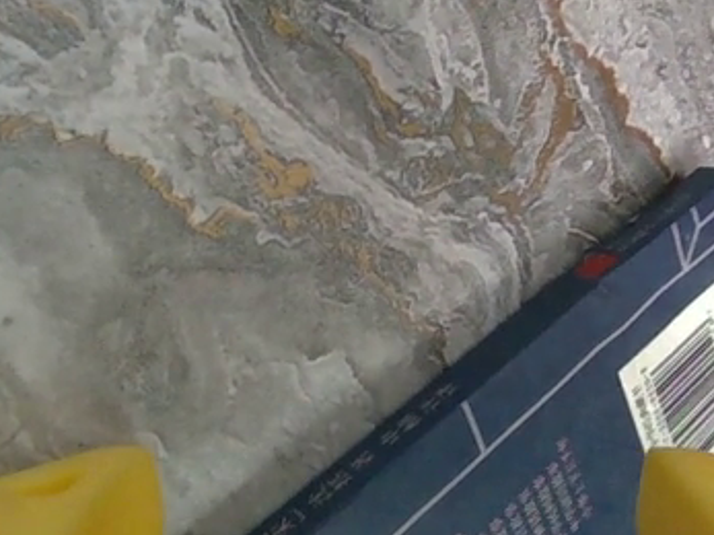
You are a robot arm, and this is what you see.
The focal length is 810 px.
Need depth of the spot at pixel [505, 464] from the camera.
A: 9.3 inches B: 4.7 inches C: 13.2 inches D: 6.6 inches
Answer: B
How far does the camera sit from the spot at pixel [424, 379]?
A: 8.6 inches B: 4.7 inches
Answer: B
Determine whether the spot at pixel [649, 486] is positioned at a distance of less than 2 inches from the camera.
A: Yes B: No
Answer: B
Work out how far the spot at pixel [274, 52] is from the camera's viewpoint.
A: 0.9 inches B: 8.1 inches C: 3.8 inches D: 1.8 inches
Answer: C
What's the camera's distance to the spot at pixel [239, 478]?
A: 2.0 inches B: 0.9 inches C: 8.6 inches D: 4.1 inches
Answer: D
How far off is the spot at pixel [46, 196] from whoever took this picture?
A: 0.8 inches B: 1.7 inches C: 3.4 inches
Answer: C
Find the distance between the spot at pixel [527, 369] and the camera.
A: 8.4 inches B: 4.7 inches C: 1.5 inches D: 2.6 inches
Answer: B
